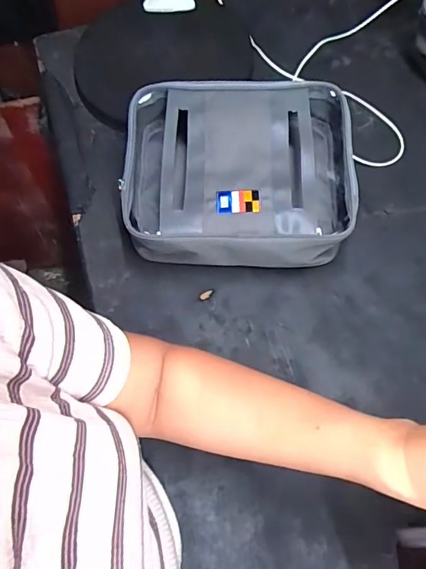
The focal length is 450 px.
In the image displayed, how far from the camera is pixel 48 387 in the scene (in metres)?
0.27

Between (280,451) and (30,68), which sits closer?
(280,451)

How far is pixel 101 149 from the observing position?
64.1 cm

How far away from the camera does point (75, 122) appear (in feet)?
2.28

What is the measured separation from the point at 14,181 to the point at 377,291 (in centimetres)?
94.1

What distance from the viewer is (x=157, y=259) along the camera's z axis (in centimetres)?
56.5

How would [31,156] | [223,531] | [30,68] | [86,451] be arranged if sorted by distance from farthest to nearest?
[30,68] → [31,156] → [223,531] → [86,451]

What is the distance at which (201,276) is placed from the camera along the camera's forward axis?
56.3 cm

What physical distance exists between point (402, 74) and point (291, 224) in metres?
0.42

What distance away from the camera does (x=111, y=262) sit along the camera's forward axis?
1.893 ft

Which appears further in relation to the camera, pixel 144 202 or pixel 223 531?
pixel 144 202

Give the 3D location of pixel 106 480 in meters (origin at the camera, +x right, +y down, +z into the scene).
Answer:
(-0.063, 0.117, 0.268)

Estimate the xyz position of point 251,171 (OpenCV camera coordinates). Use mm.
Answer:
(46, -135, 535)

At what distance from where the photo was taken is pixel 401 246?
57.7 centimetres

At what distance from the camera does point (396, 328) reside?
528 mm

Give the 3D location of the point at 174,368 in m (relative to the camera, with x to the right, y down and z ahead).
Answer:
(-0.030, 0.066, 0.352)

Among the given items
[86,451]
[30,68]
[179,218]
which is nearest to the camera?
[86,451]

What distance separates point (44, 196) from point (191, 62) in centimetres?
61.0

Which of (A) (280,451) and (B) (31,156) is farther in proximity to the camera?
(B) (31,156)

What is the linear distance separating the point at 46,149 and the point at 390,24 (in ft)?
2.42

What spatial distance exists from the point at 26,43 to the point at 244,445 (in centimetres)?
149.2

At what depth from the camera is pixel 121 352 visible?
0.32 metres

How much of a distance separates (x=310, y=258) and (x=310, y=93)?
0.22m
